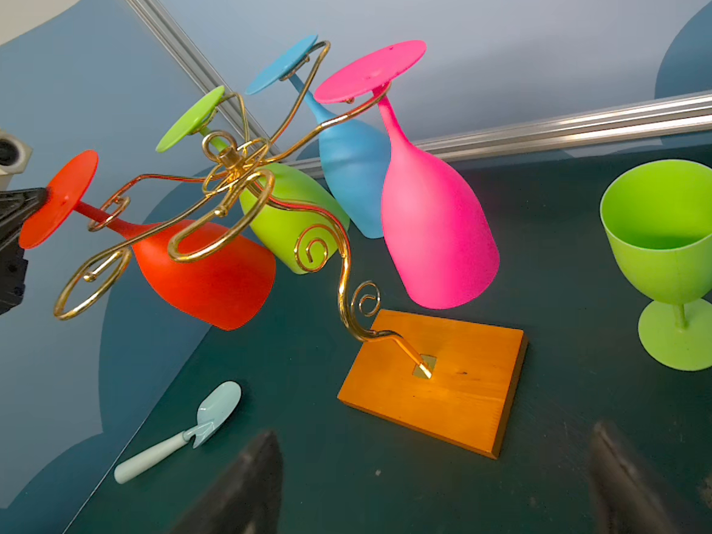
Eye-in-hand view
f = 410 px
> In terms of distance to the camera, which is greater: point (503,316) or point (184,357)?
point (184,357)
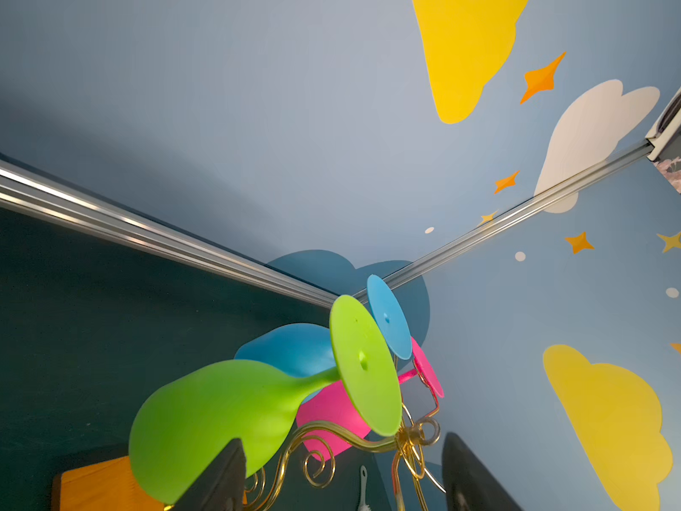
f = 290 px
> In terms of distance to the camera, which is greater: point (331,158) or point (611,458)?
point (611,458)
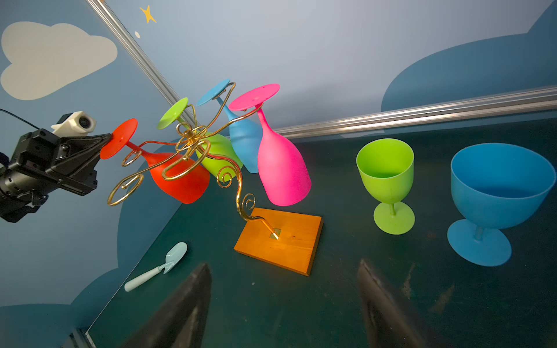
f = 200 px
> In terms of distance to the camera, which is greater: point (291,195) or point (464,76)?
point (464,76)
